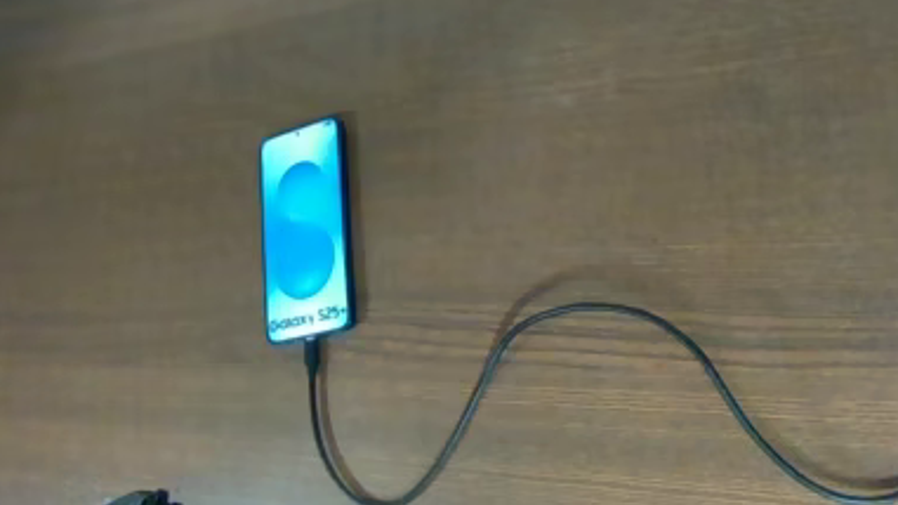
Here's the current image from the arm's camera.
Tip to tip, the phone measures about 15.6 cm.
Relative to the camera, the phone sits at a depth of 56.2 cm.
